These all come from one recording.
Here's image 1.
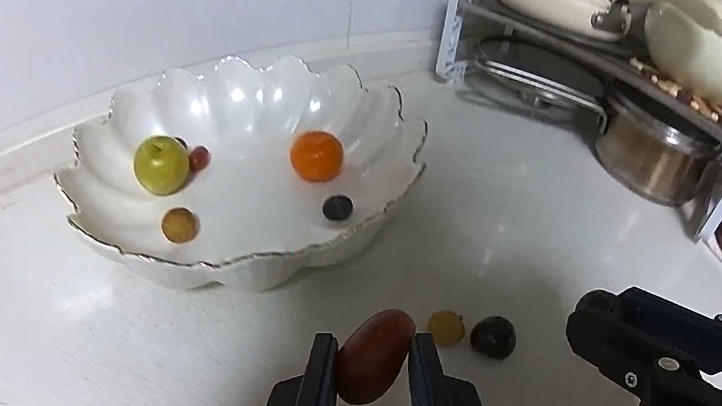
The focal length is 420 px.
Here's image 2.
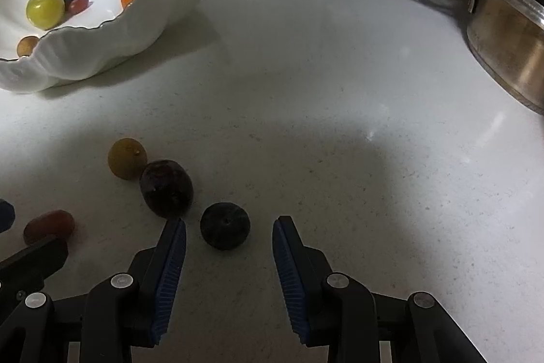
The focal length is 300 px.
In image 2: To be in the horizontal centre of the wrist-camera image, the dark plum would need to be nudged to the right.
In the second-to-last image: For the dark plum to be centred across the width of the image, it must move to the left.
